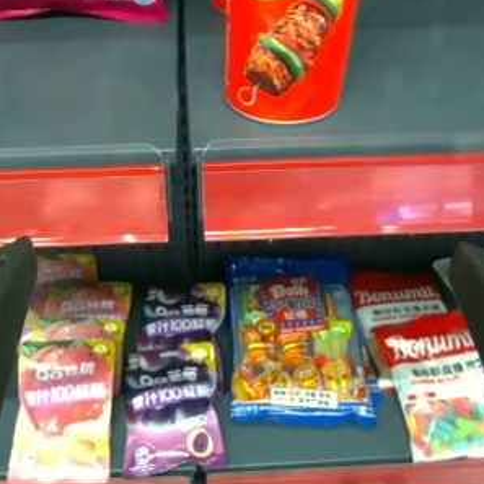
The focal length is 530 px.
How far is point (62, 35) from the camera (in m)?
0.360
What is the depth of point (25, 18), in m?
0.378
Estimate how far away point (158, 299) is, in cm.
68.6
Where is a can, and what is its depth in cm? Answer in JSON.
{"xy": [292, 15], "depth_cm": 23.9}
